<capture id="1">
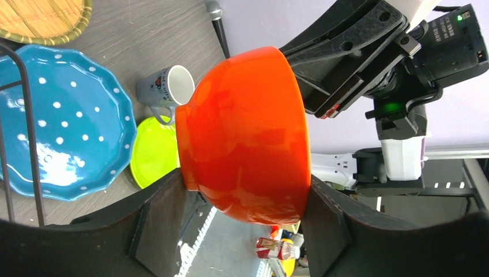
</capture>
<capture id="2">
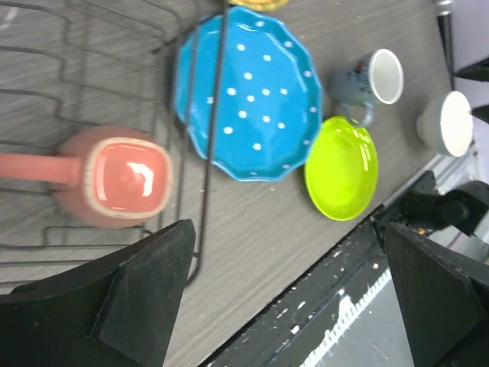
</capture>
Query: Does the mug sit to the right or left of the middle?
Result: Right
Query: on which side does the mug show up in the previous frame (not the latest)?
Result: Left
